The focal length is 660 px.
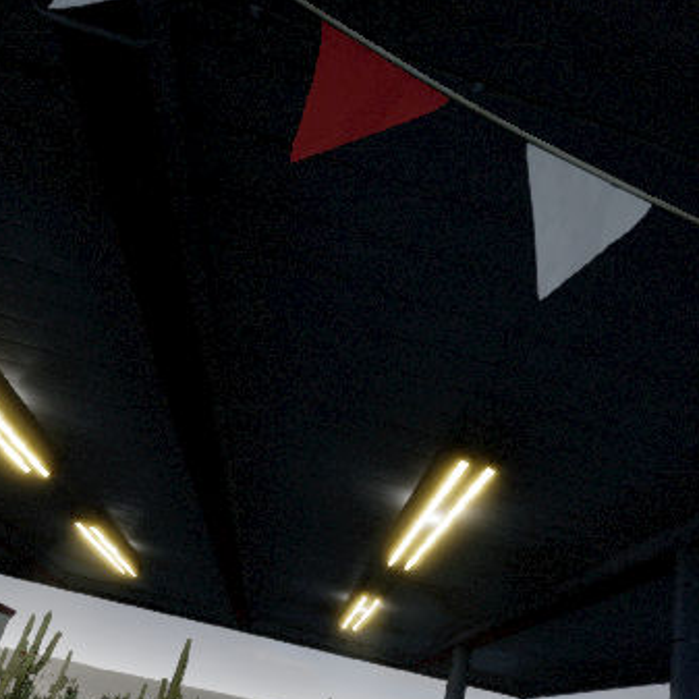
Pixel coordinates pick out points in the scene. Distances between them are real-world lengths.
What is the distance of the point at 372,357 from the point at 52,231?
1.66 meters

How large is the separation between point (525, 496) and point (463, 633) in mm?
5537

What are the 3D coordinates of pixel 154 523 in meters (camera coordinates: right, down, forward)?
(-2.32, 2.15, 8.06)

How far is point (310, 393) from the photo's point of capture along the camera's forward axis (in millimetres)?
4224

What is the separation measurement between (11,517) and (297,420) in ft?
22.8

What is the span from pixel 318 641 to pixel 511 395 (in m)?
10.9

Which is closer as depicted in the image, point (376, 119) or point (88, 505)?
point (376, 119)

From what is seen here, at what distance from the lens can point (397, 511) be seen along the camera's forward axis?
5660mm

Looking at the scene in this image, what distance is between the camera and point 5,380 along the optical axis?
209 inches

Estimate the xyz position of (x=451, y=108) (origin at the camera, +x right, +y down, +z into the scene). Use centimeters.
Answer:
(35, -76, 231)

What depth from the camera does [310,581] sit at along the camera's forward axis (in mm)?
8889

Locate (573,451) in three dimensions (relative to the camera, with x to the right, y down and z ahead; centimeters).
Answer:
(141, 64, 398)

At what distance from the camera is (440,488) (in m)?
4.68

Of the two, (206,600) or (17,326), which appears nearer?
(17,326)

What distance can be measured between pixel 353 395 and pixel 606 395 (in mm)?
1504

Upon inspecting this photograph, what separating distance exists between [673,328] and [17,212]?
307 cm

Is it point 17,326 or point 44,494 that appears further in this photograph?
point 44,494

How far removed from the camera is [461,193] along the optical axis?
2.59 metres

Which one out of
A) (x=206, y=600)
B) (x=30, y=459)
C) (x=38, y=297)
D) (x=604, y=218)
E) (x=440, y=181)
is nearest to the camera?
(x=604, y=218)

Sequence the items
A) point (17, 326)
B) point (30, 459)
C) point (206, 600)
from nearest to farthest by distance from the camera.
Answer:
point (17, 326)
point (30, 459)
point (206, 600)

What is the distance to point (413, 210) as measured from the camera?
2.73 m

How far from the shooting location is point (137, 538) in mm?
8957

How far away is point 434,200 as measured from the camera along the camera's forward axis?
104 inches
